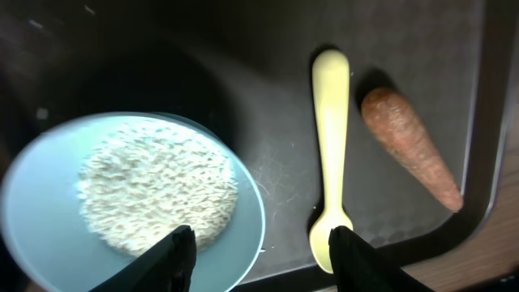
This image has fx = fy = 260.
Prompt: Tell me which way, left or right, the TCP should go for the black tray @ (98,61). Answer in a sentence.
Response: To grasp the black tray @ (98,61), the jaws have to slide left.

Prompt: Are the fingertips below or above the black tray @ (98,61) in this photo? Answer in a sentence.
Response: The fingertips appear below the black tray @ (98,61) in the photo.

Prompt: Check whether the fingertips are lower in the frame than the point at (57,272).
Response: No.

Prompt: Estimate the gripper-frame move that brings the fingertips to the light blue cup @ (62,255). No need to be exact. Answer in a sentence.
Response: Shift 11 centimetres to the left, 4 centimetres down and 3 centimetres forward.

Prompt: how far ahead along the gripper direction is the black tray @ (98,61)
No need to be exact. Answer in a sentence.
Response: The remaining forward travel before the fingers are even with the black tray @ (98,61) is 7 centimetres.

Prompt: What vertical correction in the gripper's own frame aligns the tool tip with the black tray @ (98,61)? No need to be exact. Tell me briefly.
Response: You'd move 5 centimetres up.

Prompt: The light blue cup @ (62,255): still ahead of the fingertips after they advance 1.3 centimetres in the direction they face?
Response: Yes

